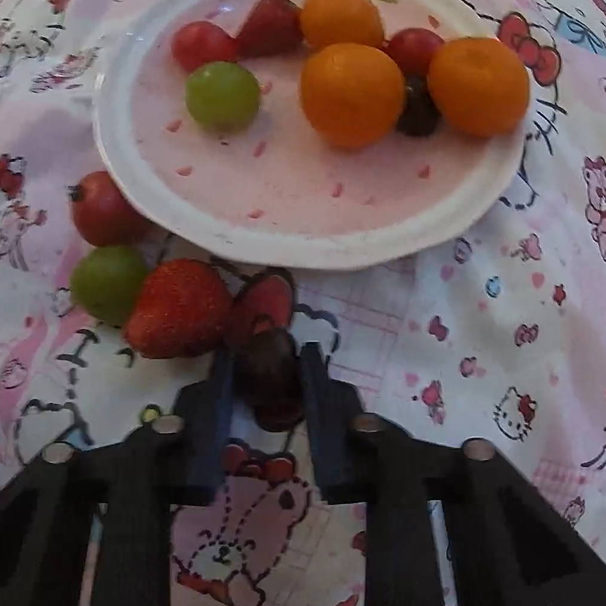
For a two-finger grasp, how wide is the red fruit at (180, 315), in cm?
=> About 3.1 centimeters.
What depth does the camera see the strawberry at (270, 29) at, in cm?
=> The camera is 15.5 centimeters from the strawberry at (270, 29).
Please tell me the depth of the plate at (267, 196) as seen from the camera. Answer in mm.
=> Approximately 146 millimeters.
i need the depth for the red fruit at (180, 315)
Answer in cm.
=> It's roughly 11.1 centimeters from the lens.
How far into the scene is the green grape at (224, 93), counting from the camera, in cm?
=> Its depth is about 14.2 centimeters.
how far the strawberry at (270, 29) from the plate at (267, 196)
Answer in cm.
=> That's roughly 8.8 centimeters.
